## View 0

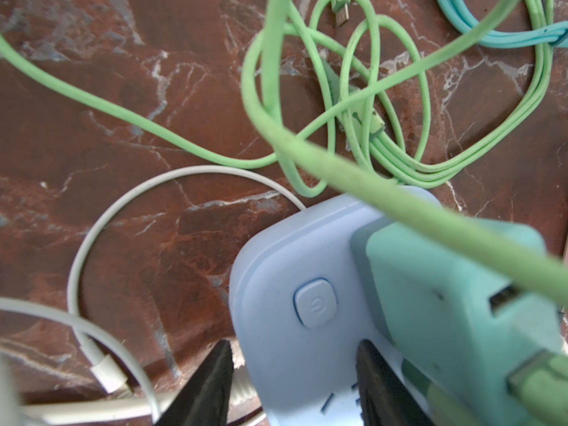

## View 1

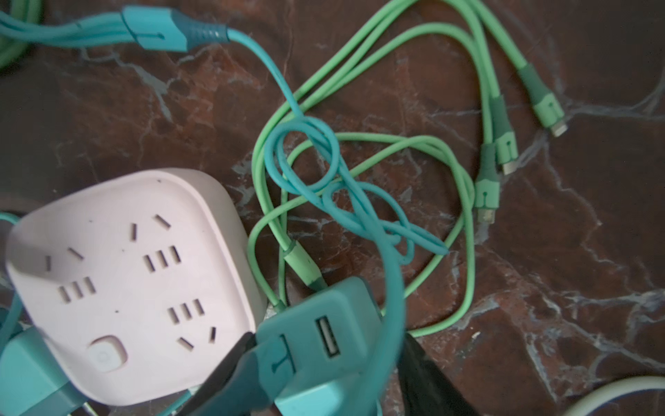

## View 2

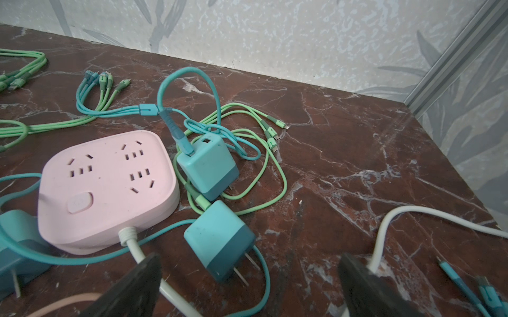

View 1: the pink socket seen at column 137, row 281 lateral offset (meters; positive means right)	-0.082
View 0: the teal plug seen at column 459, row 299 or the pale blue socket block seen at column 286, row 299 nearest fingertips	pale blue socket block
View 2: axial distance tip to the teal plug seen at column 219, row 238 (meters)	0.036
